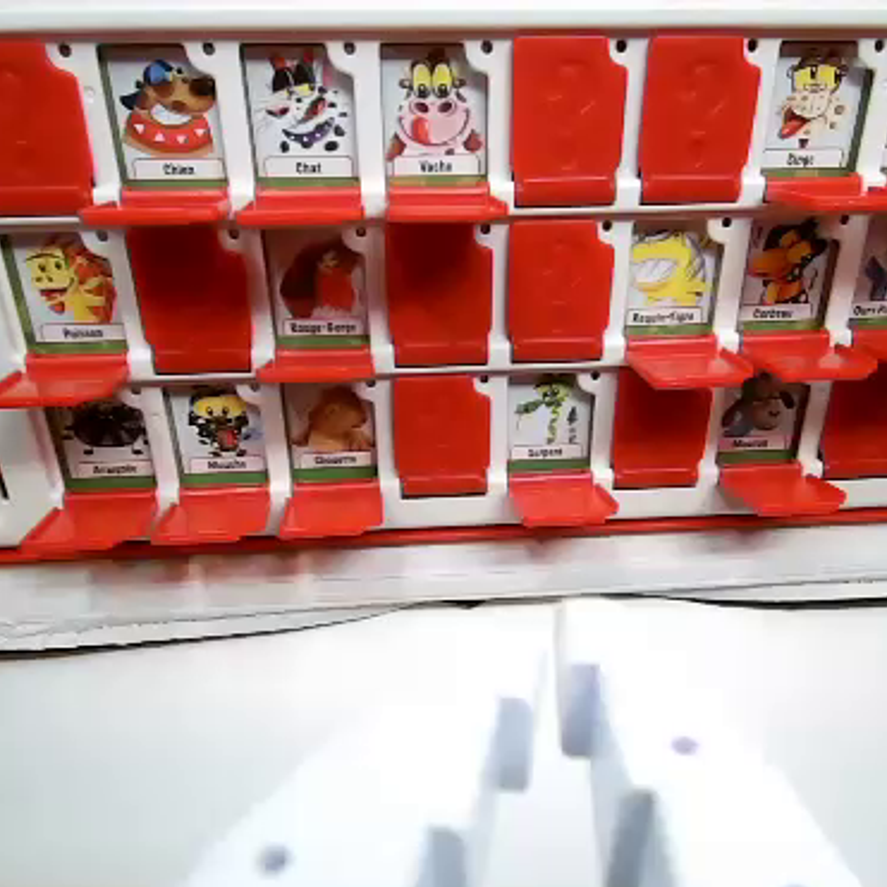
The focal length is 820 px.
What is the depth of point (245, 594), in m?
0.25
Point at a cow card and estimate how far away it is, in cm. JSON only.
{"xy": [436, 113], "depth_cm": 20.2}
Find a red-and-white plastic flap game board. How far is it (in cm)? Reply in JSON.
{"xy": [481, 515], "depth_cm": 25.0}
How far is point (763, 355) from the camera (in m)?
0.23
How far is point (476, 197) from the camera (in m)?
0.20
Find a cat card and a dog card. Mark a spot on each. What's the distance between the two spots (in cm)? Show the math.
Cat card: at (307, 115), depth: about 20.1 cm
Dog card: at (173, 115), depth: about 19.8 cm
Difference across the image: about 3.1 cm
Depth difference = 20.1 - 19.8 = 0.3 cm
Total distance = sqrt(difference across the image^2 + depth difference^2) = sqrt(3.1^2 + 0.3^2) = 3.1 cm
